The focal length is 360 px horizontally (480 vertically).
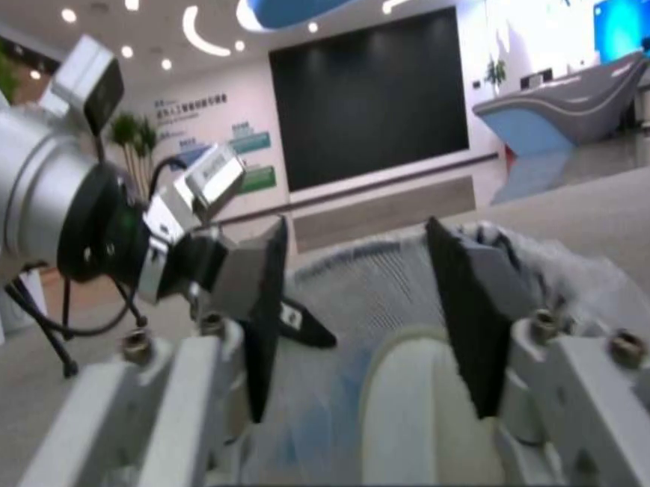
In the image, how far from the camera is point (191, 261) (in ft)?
0.842

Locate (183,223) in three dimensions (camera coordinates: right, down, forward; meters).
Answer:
(-0.097, -0.010, 0.253)

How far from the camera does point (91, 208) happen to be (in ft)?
0.776

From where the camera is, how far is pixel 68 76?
23.9 centimetres

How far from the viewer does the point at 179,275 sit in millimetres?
256

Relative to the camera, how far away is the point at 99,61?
0.245 m

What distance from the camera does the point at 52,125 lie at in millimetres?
235

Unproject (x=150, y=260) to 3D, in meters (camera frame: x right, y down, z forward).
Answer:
(-0.119, 0.009, 0.250)

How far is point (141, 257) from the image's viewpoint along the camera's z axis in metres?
0.249

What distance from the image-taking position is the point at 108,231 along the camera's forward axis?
0.246m

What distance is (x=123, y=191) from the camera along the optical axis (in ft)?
0.833
